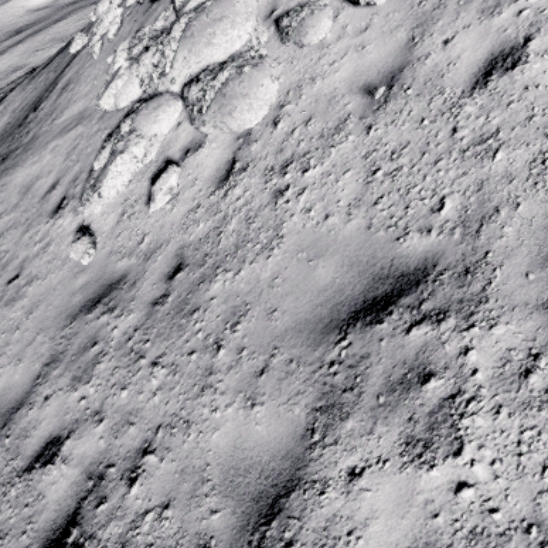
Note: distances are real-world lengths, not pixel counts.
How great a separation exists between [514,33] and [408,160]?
1537 millimetres

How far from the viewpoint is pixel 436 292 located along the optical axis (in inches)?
130

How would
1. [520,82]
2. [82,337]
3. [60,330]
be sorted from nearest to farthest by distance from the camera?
[520,82] → [82,337] → [60,330]

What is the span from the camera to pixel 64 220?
8126mm

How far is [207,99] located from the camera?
6.44m

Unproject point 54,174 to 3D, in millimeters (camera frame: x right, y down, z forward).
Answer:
(-4329, -1984, 9626)

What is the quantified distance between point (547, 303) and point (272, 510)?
7.67 ft

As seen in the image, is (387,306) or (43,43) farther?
(43,43)

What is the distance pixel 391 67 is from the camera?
15.9ft

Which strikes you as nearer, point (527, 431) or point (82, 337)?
point (527, 431)

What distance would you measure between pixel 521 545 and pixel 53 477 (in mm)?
4335

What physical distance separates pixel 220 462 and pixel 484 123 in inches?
142

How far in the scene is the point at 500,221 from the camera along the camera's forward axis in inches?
130

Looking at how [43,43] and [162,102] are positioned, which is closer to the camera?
[162,102]

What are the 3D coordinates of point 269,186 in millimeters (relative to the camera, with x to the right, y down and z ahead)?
(-22, -1003, 5222)

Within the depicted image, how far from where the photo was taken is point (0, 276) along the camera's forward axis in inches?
337

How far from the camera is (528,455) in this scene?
2.44 metres

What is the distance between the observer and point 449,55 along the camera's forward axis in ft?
14.4

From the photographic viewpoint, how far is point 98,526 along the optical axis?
160 inches

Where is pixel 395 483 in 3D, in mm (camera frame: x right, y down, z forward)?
(778, 1323, 2785)

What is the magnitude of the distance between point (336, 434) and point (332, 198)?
7.62ft

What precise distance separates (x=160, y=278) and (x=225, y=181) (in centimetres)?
143

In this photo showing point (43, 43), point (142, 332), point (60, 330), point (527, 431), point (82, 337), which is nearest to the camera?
point (527, 431)
